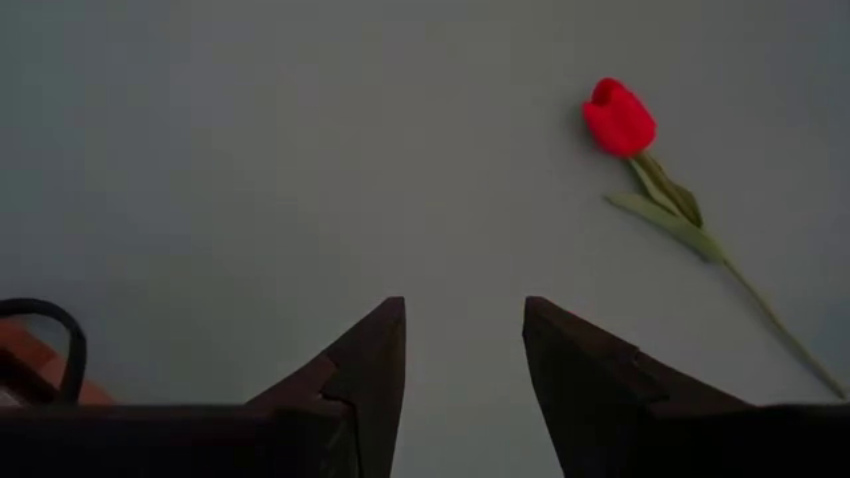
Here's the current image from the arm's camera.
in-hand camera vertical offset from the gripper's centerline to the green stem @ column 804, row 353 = down by 0.143 m
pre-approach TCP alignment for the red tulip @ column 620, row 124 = right by 0.102 m, up by 0.035 m
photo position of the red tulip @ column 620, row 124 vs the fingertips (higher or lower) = higher
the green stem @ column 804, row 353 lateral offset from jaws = right by 0.288 m
